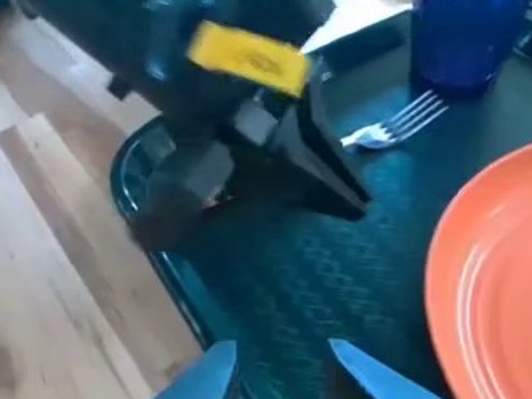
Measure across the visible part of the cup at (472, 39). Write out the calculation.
True span ≈ 6.8 cm
Opposite edges: (414, 39), (516, 39)
Span in the image = 516 - 414 = 102 px
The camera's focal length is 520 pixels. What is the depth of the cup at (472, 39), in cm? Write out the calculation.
Depth = focal length * true span / span in the image = 520 * 6.8 / 102 = 34.7 cm
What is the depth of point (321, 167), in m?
0.28
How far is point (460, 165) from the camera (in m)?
0.35
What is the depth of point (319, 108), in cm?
27.9
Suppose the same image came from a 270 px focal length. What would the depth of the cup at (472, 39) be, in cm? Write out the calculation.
Depth = focal length * true span / span in the image = 270 * 6.8 / 102 = 18.0 cm
